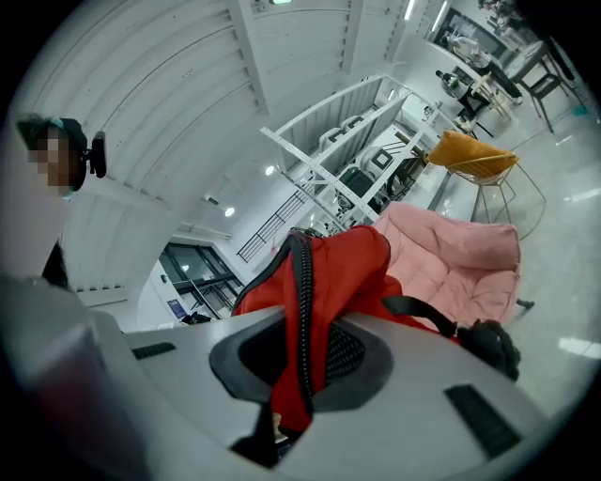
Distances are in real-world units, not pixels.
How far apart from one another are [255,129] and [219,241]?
5.995 m

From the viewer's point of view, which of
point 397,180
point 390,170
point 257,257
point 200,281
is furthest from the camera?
point 257,257

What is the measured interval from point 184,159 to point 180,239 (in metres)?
4.305

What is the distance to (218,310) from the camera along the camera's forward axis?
353.7 centimetres

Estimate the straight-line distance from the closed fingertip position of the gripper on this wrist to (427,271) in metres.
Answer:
0.829

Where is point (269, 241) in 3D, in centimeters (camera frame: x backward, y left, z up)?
(-659.8, 159.7, -21.5)

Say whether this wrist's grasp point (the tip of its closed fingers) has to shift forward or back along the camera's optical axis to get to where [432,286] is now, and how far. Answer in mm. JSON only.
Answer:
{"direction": "forward", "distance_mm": 443}

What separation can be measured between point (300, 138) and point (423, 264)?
1.419m

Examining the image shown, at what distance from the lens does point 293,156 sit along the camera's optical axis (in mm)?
1375

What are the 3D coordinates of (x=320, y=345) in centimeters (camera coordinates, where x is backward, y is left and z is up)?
(-8.1, -1.1, -7.2)

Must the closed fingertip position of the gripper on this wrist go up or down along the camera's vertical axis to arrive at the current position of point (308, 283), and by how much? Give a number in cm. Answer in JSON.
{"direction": "up", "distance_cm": 2.2}

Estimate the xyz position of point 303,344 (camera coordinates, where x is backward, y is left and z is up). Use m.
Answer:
(-0.081, 0.000, -0.071)

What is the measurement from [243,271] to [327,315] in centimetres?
687.9

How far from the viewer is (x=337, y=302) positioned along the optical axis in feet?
0.284

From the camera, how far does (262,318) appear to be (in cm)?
7.5

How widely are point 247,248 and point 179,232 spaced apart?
3092 millimetres

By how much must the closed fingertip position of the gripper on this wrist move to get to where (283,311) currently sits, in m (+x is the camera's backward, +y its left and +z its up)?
(0.020, 0.007, 0.004)

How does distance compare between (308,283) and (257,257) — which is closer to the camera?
(308,283)

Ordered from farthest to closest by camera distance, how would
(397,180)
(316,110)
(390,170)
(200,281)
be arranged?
(200,281) > (397,180) > (316,110) > (390,170)

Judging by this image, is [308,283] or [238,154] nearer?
[308,283]

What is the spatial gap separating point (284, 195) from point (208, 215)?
11.525 ft

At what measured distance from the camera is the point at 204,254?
16.995 ft

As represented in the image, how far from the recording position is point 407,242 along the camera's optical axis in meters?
0.717

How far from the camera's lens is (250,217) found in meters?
6.661

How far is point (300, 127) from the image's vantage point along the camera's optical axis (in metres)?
1.073

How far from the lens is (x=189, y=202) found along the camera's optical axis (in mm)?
1651
